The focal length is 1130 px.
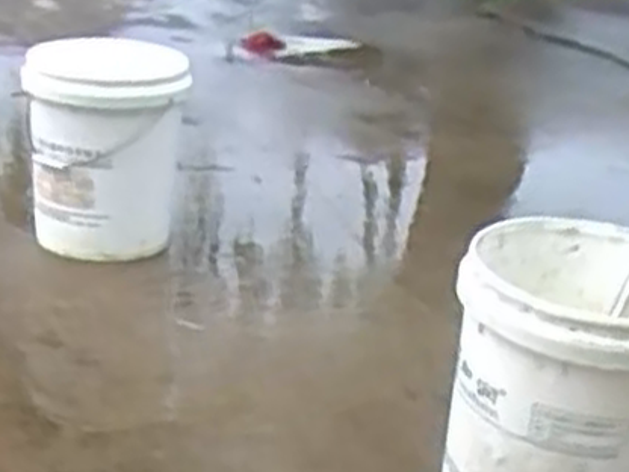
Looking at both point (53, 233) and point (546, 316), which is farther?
point (53, 233)

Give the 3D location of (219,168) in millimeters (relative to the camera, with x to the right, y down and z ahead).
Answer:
(-227, -161, 2724)

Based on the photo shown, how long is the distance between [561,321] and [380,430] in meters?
0.478

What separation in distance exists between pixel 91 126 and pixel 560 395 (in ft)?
3.613

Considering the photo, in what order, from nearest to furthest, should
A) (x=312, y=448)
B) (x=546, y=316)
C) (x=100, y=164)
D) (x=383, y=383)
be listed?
(x=546, y=316) → (x=312, y=448) → (x=383, y=383) → (x=100, y=164)

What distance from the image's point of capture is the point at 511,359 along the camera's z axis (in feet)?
4.354

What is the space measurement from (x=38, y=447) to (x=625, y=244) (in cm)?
81.9

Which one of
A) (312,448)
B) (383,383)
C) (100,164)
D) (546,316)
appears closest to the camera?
(546,316)

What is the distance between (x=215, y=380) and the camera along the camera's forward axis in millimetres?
1843

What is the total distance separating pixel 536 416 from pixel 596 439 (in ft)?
0.234

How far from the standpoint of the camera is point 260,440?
1.634 meters

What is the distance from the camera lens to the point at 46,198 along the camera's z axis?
2085mm

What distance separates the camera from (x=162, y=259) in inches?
84.20

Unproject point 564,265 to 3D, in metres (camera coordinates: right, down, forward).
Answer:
(0.324, 0.039, 1.505)

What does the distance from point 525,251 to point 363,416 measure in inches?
15.74

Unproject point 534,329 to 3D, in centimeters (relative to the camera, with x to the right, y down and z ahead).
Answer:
(24.4, 10.4, 128.2)

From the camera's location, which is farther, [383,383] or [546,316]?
[383,383]

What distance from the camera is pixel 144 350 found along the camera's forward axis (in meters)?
1.849

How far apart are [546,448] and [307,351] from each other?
64.8 centimetres

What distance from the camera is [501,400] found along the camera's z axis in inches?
53.07

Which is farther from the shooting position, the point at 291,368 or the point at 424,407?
the point at 291,368

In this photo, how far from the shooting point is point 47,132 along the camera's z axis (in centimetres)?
207.4

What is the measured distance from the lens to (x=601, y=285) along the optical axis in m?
1.507
